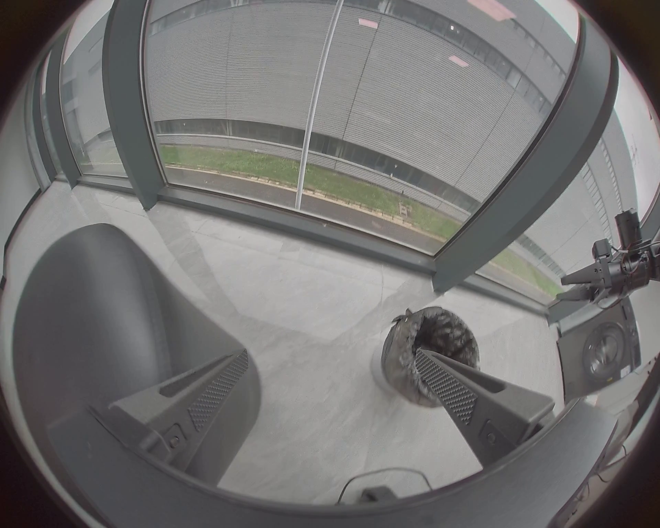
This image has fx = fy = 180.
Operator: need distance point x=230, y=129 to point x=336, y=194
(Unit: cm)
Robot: Somewhere around 44 centimeters.
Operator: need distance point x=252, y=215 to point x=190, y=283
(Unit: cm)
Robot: Somewhere around 35 centimeters.
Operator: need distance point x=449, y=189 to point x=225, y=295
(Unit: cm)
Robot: Somewhere around 82 centimeters.
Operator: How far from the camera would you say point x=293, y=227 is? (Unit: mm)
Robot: Maybe 691 millimeters.
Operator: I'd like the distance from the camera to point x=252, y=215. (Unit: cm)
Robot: Roughly 67 centimeters.
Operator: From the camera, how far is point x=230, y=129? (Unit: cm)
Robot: 46 centimeters or so.
